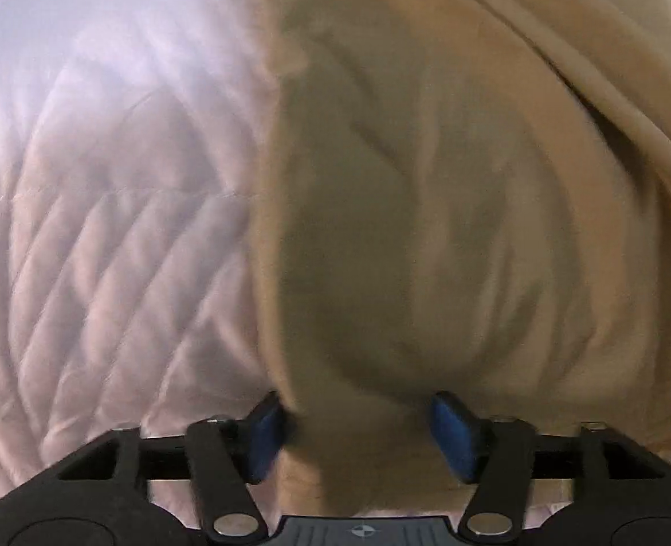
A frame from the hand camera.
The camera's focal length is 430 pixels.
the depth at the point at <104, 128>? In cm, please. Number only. 17.1
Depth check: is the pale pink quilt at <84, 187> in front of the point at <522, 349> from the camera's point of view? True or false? false
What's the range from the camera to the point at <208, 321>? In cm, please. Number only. 15.3
